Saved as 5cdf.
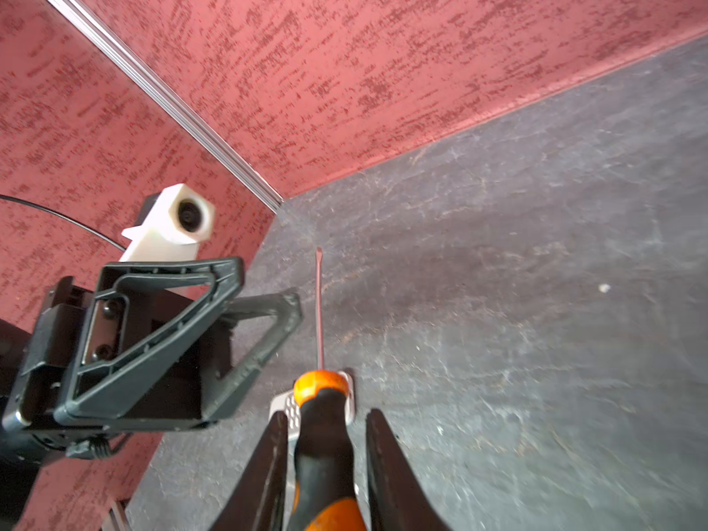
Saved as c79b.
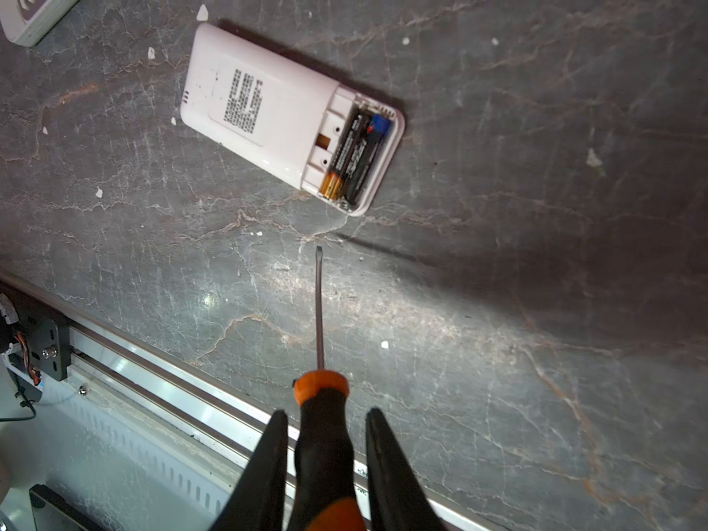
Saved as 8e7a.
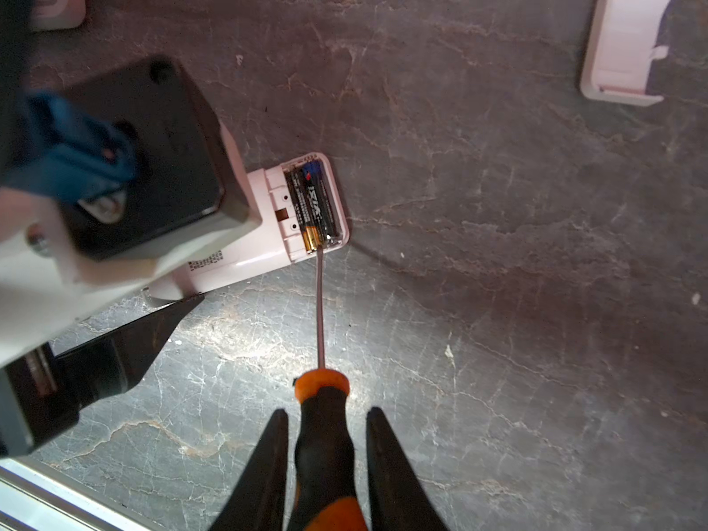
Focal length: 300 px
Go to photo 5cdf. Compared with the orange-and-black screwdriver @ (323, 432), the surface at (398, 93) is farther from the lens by 435 mm.
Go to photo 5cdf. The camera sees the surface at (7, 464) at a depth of 155 mm.
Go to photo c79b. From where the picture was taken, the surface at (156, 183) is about 207 mm away.
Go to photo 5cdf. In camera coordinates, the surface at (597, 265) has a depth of 292 mm.
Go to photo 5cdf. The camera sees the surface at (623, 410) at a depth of 235 mm.
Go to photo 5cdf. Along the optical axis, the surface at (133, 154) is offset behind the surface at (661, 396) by 377 mm.
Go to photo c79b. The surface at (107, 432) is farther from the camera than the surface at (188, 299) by 68 mm.
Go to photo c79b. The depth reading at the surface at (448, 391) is 175 mm.
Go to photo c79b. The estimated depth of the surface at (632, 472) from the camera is 157 mm.
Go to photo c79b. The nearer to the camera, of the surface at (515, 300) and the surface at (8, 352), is the surface at (515, 300).
